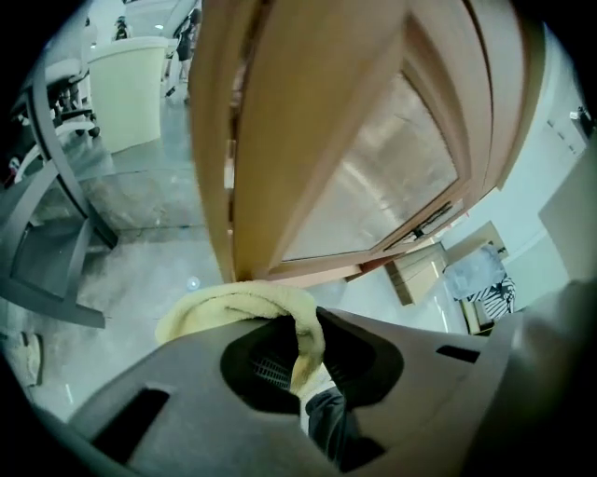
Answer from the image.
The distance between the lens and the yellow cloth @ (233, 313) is 8 centimetres.
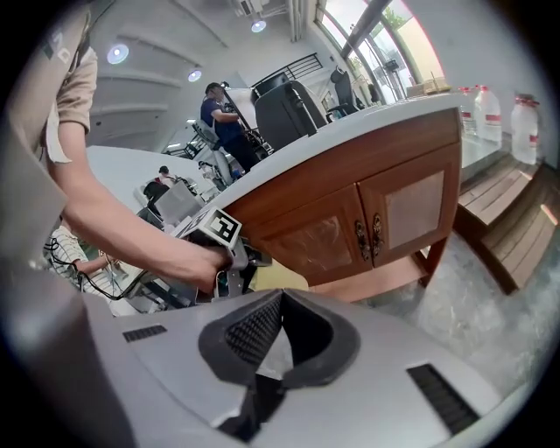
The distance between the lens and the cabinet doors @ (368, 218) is 25 centimetres.
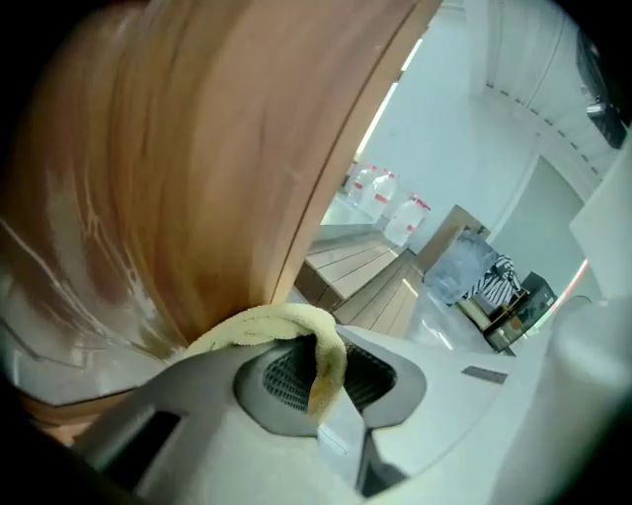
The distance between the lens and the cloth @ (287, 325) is 8 centimetres.
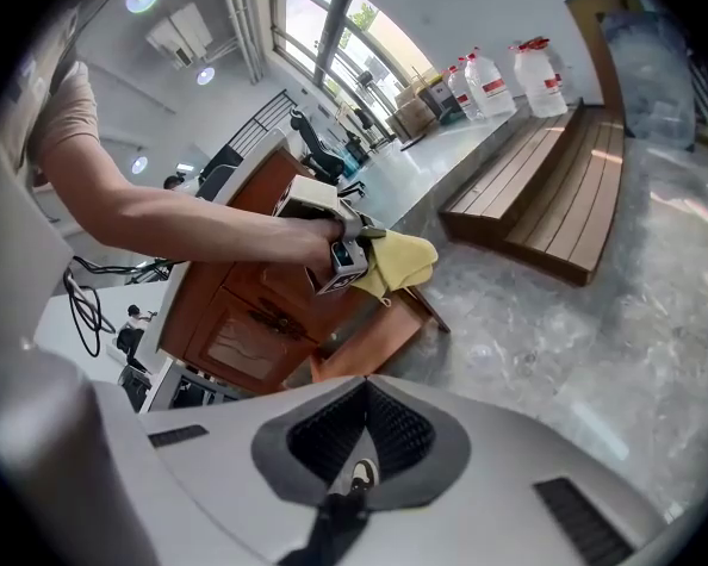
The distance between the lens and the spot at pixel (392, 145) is 302 centimetres.
